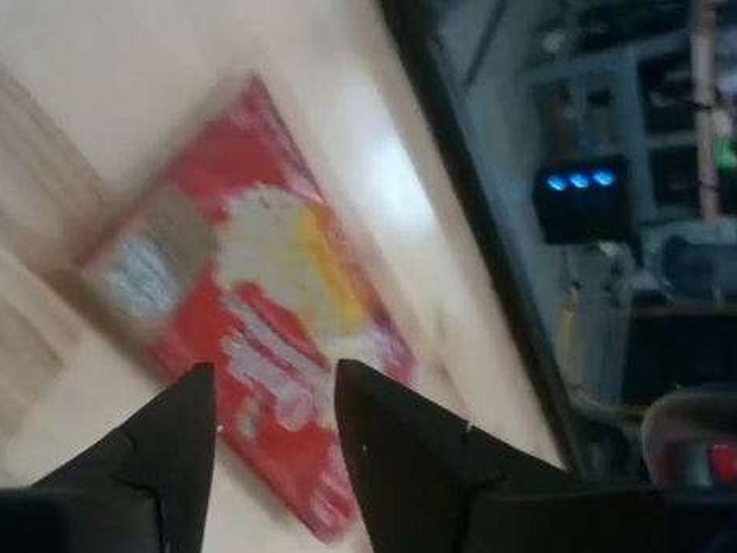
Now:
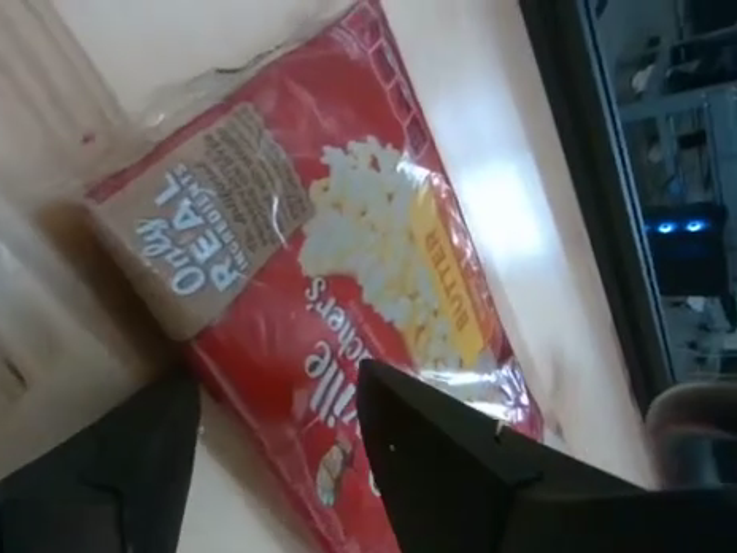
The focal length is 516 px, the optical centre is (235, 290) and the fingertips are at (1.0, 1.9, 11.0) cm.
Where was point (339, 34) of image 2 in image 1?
[229, 117]
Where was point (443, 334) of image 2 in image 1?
[329, 310]
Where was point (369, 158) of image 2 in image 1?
[260, 199]
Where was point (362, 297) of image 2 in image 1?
[263, 295]
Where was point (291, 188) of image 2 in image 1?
[204, 234]
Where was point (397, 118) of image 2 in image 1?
[280, 162]
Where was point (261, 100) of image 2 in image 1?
[180, 179]
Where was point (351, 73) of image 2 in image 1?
[242, 141]
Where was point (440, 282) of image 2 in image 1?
[324, 274]
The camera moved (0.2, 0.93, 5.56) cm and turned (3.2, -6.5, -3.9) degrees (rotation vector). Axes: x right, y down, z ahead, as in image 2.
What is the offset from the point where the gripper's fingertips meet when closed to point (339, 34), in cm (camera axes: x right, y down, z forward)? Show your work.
Same point in image 1: (229, 117)
Lens distortion: small
With the camera's turn undone = (229, 117) rotated by (-3.2, 6.5, 3.9) degrees = (298, 149)
Parallax in y = 149 - 34 = 115 px
Pixels from centre = 149 - 290 = -141 px
Depth = (focal length × move down - pixels from centre × move ahead) / parallax = (516 × 0.93 - (-141) × 5.56) / 115 = (479.88 - (-783.96)) / 115 = 1263.84 / 115 = 11.0 cm
Right of the camera = (x - centre x) × depth / focal length = (339 - 235) × 11.0 / 516 = 2.2 cm
Down from the camera = (y - centre y) × depth / focal length = (34 - 290) × 11.0 / 516 = -5.5 cm
From the fingertips = (right, down, depth) - fingertips = (2.2, -5.5, 11.0) - (1.0, 1.9, 11.0) = (1.2, -7.4, 0.0) cm
Would closing now pinch that exact spot? no
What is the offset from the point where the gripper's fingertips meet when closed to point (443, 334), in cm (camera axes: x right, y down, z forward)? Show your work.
Same point in image 1: (329, 310)
Lens distortion: small
With the camera's turn undone = (329, 310) rotated by (-3.2, 6.5, 3.9) degrees = (389, 349)
Parallax in x = 389 - 443 = -54 px
Pixels from centre = 389 - 235 = 154 px
Depth = (focal length × move right - pixels from centre × move ahead) / parallax = (516 × 0.2 - 154 × 5.56) / (-54) = (103.2 - 856.24) / (-54) = -753.04 / (-54) = 13.9 cm
Right of the camera = (x - centre x) × depth / focal length = (443 - 235) × 13.9 / 516 = 5.6 cm
Down from the camera = (y - centre y) × depth / focal length = (334 - 290) × 13.9 / 516 = 1.2 cm
From the fingertips = (right, down, depth) - fingertips = (5.6, 1.2, 13.9) - (1.0, 1.9, 11.0) = (4.6, -0.7, 2.9) cm
Would closing now pinch that exact spot? no
